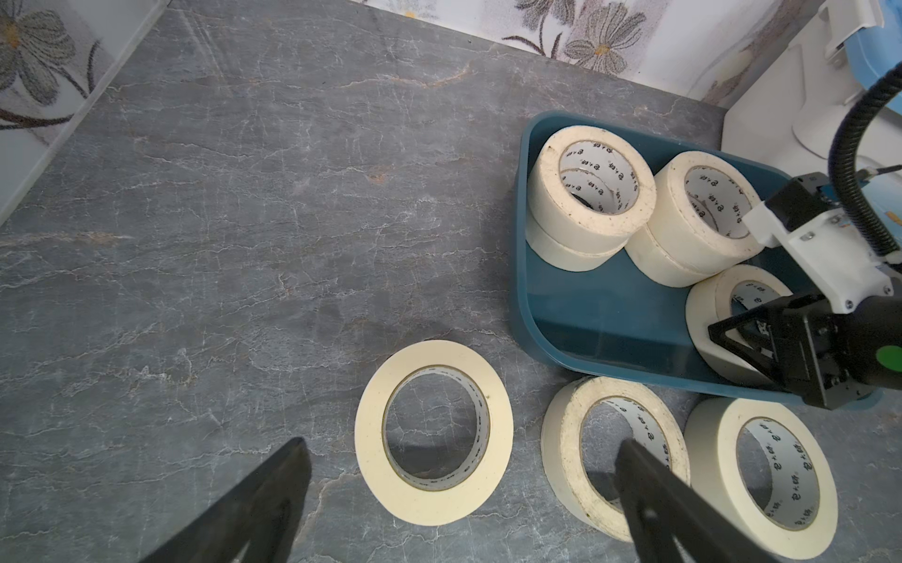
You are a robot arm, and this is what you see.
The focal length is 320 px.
Moving the shallow dark teal plastic tray at pixel (599,321) over to the roll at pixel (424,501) requires a horizontal shift in the frame to the left.
The answer for where the roll is vertically in the image relative to the shallow dark teal plastic tray at pixel (599,321) is down.
With the roll as reference, camera depth of the shallow dark teal plastic tray at pixel (599,321): farther.
